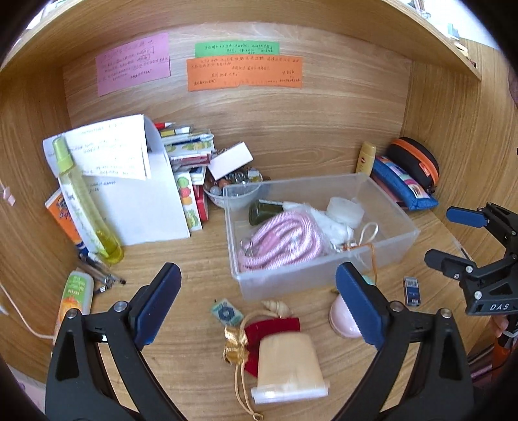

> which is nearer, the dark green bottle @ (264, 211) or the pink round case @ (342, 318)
the pink round case
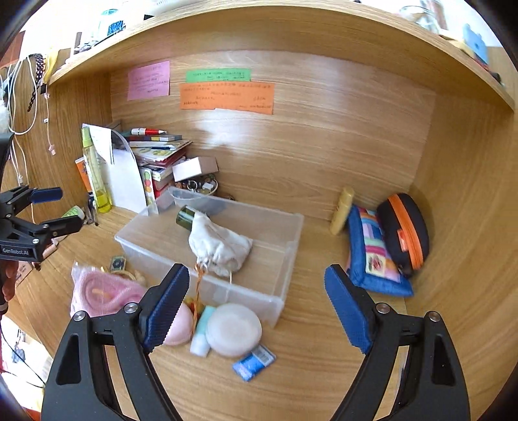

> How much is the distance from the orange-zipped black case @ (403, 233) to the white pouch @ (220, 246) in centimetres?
27.5 centimetres
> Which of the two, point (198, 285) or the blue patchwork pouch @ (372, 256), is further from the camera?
the blue patchwork pouch @ (372, 256)
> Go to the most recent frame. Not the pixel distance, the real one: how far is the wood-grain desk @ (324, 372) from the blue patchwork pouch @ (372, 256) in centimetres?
18.5 centimetres
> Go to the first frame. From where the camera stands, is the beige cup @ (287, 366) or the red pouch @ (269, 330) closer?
the beige cup
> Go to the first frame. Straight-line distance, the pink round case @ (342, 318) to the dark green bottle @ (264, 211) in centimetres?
18.5 centimetres
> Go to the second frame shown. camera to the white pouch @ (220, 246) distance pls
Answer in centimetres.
26.4 centimetres
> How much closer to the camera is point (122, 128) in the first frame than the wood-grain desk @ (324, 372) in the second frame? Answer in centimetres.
2.8 centimetres
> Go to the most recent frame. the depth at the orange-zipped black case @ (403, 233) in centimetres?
24.5 centimetres
